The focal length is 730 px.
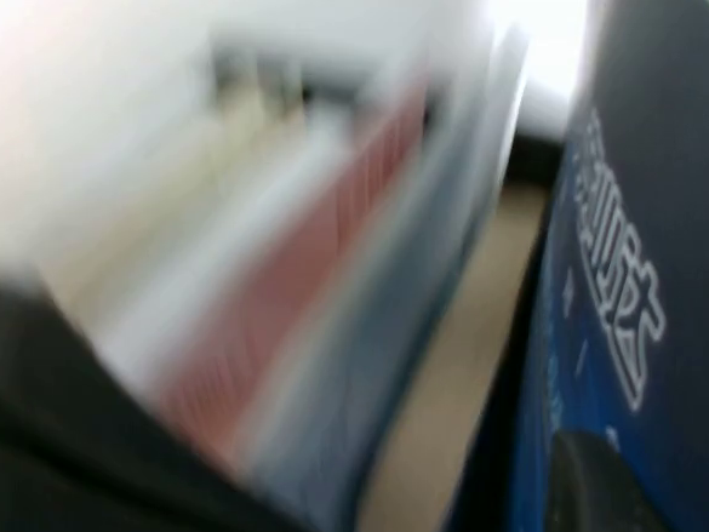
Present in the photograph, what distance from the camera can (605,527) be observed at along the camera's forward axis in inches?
3.17

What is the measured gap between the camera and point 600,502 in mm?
86

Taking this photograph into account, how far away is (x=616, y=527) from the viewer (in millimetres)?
81

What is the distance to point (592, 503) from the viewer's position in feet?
0.281

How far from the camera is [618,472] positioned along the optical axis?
0.308 ft
